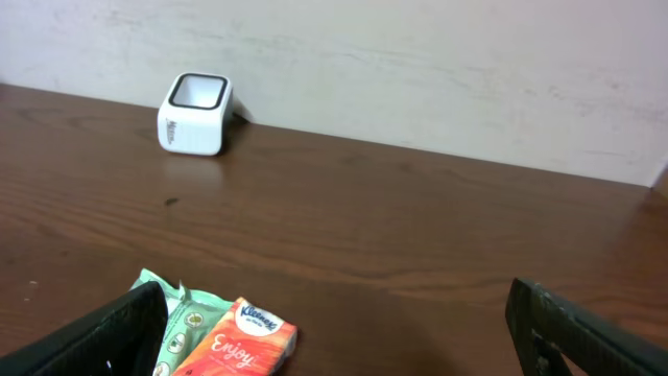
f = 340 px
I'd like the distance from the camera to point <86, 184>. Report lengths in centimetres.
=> 39.5 centimetres.
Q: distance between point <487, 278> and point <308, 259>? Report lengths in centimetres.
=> 18.5 centimetres.
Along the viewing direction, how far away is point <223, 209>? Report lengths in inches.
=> 15.3 inches.
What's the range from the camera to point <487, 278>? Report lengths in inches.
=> 13.6 inches.
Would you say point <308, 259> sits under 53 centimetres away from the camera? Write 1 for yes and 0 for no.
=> 1
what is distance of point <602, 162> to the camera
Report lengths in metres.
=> 0.572 metres.
